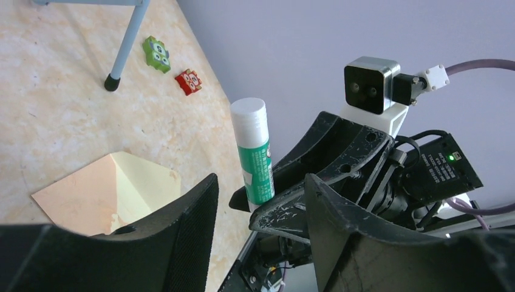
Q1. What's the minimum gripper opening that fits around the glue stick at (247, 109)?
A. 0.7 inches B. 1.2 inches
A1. A

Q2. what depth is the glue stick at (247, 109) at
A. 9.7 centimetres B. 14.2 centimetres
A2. B

